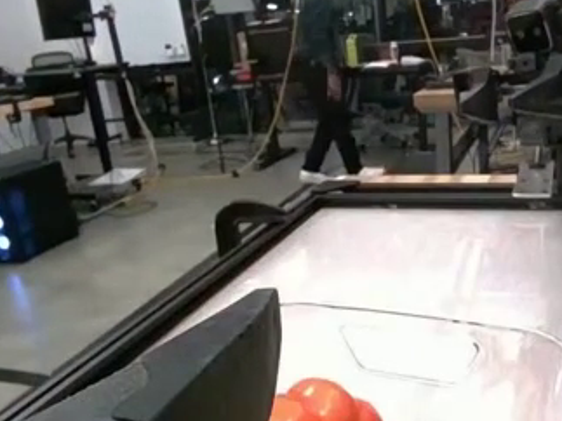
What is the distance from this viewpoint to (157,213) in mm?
4060

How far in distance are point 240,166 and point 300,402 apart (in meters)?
4.725

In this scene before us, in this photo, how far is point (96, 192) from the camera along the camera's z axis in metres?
4.154

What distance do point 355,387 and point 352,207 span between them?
0.432 meters

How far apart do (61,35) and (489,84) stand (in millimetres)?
4039

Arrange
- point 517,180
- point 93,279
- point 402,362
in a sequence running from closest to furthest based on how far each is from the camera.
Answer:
point 402,362
point 517,180
point 93,279

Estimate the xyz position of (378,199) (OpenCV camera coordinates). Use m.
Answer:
(0.142, -0.017, 0.806)

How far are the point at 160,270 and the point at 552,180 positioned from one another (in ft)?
8.252

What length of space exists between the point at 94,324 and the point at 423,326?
2292 mm

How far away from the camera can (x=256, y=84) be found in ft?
14.659

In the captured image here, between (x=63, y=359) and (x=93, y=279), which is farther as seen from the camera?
(x=93, y=279)

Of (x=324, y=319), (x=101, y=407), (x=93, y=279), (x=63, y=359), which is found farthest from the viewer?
(x=93, y=279)

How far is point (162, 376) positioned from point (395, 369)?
0.370 metres

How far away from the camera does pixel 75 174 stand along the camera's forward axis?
4552 millimetres

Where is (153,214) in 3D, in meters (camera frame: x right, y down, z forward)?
(-0.841, 0.030, 4.027)

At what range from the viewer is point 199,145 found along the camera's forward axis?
5438 mm

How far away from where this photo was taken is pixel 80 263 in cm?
329.1

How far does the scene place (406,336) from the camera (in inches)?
18.06

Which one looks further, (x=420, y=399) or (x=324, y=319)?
(x=324, y=319)

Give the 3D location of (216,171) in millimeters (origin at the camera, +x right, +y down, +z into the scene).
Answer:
(-517, -329, 4901)

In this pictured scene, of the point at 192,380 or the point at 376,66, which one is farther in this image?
the point at 376,66

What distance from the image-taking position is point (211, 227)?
3.593 meters

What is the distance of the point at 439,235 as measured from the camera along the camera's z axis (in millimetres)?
658
